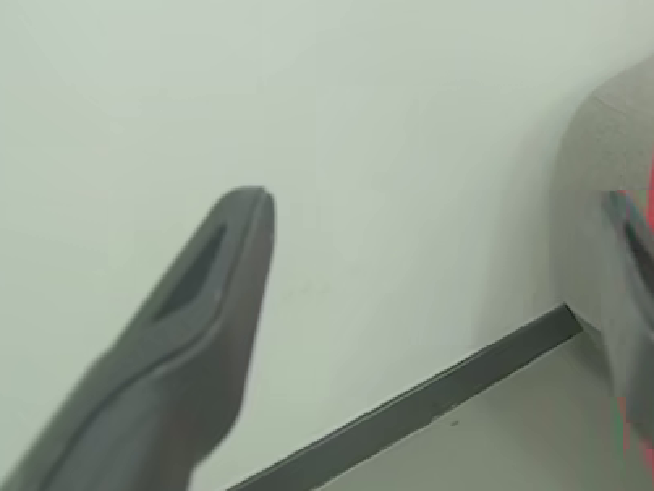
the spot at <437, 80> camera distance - 0.695 meters
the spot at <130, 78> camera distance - 0.581 meters
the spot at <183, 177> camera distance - 0.627 meters
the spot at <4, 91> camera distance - 0.548 meters
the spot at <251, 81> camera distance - 0.622 meters
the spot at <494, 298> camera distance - 0.836 meters
